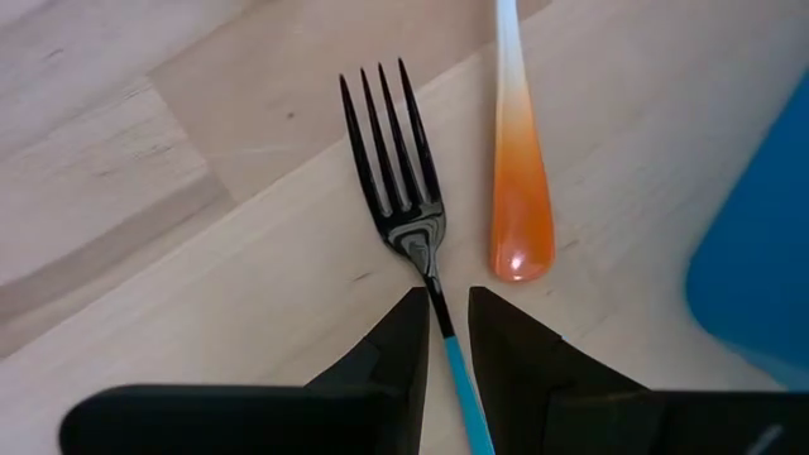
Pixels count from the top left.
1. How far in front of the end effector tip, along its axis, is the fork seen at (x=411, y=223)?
Looking down the gripper's axis, the fingertips are behind the fork seen at (x=411, y=223) by 2.2 cm.
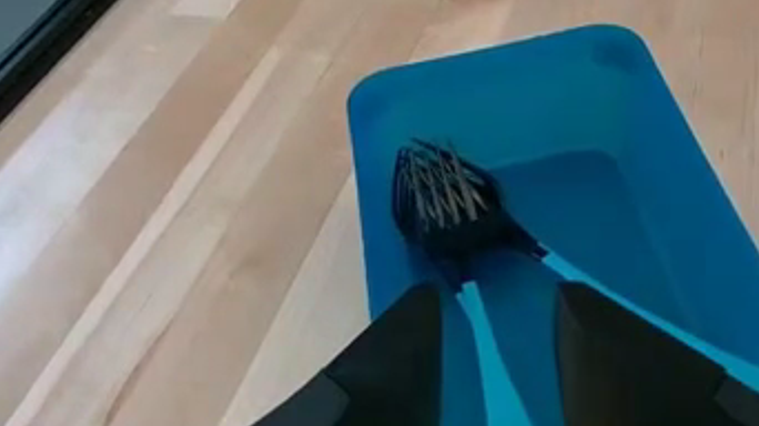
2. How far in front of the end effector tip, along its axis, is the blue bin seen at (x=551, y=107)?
Looking down the gripper's axis, the fingertips are behind the blue bin seen at (x=551, y=107) by 22.7 cm.
